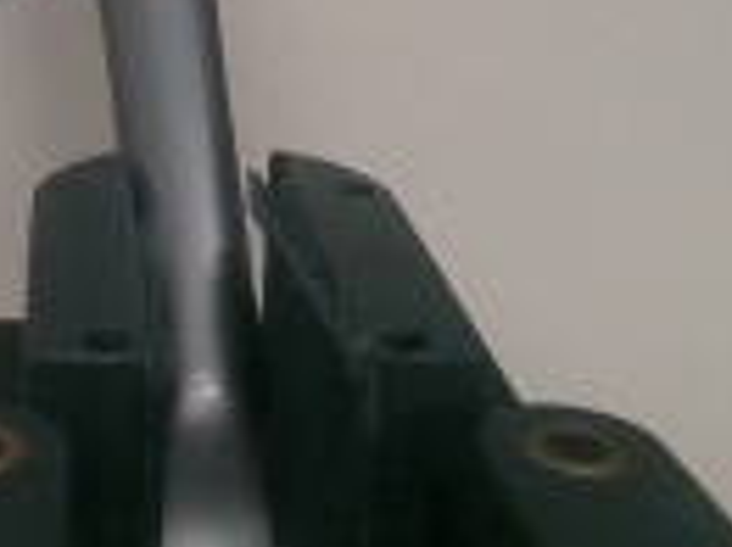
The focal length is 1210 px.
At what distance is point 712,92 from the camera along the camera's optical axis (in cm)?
17.6

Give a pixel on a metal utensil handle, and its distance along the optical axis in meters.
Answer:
[153,47], 0.109 meters

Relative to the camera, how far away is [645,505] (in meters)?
0.070

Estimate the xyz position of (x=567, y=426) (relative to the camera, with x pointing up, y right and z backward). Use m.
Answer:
(-0.009, 0.011, -0.077)

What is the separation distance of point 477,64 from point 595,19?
0.020m

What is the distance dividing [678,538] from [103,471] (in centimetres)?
3.2

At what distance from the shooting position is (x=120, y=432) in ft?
0.242

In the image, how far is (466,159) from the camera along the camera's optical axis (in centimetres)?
16.0

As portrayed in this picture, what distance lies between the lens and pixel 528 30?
0.568 ft

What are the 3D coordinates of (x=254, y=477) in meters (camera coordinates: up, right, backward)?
(-0.015, -0.009, -0.091)

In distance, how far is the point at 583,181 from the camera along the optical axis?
16.3 centimetres

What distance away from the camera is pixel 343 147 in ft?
0.512

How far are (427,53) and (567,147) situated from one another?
0.022 m

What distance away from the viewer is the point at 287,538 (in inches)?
3.47
